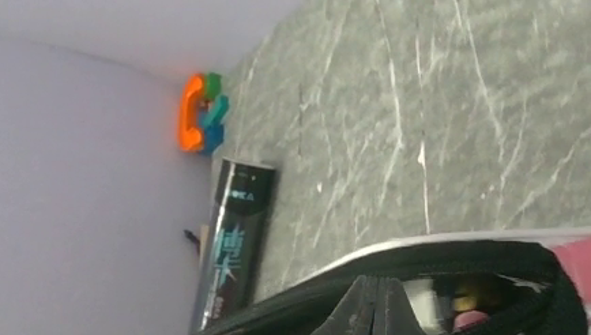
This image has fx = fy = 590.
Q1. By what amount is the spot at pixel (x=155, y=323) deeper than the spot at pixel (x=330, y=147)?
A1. 9.5 inches

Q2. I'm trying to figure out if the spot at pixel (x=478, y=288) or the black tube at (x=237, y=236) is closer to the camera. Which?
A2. the spot at pixel (x=478, y=288)

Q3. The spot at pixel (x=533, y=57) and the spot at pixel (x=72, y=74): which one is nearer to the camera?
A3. the spot at pixel (x=533, y=57)

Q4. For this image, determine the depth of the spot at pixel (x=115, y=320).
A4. 35.6 inches

